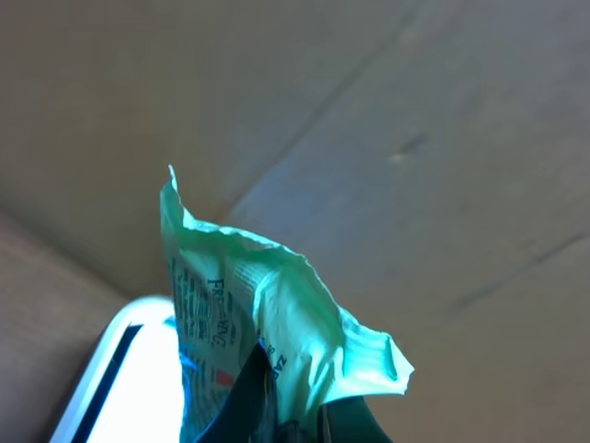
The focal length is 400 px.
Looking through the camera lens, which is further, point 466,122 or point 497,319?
point 497,319

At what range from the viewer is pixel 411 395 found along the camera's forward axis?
0.30m

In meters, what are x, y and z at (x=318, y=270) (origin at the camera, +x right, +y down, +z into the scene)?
(0.015, 0.031, 0.255)

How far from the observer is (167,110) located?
0.22 meters

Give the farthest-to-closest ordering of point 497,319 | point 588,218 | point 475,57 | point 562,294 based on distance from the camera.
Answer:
1. point 497,319
2. point 562,294
3. point 588,218
4. point 475,57

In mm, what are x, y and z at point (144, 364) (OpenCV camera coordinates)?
(-75, 72, 201)

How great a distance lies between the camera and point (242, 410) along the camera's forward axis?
0.06m

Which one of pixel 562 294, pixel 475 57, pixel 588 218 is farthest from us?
pixel 562 294

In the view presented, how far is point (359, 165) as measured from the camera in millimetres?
211

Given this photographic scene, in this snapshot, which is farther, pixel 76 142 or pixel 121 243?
pixel 121 243

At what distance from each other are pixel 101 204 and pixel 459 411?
29.7 cm

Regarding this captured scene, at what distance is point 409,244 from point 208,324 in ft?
0.51

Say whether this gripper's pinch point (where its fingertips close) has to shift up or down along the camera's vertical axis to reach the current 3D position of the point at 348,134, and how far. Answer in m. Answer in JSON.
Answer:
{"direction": "up", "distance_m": 0.079}

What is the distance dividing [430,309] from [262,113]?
0.514 ft

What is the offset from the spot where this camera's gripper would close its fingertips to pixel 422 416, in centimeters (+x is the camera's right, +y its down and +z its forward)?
(9.7, 11.7, 21.2)

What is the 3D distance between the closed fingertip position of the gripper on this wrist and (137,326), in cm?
13.8

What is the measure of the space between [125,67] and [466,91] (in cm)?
17.4

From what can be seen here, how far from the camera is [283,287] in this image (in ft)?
0.28

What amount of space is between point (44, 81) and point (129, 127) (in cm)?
5.5

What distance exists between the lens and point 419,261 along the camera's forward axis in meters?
0.23

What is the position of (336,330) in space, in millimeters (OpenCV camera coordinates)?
(8, 22, 80)

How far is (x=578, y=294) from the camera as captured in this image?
0.22 m

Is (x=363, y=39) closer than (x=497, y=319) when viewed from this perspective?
Yes

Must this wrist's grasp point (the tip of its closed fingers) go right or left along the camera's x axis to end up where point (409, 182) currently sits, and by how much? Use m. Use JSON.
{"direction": "right", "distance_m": 0.059}

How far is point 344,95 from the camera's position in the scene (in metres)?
0.19

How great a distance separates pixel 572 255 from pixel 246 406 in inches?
8.31

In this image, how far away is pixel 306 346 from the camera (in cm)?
7.7
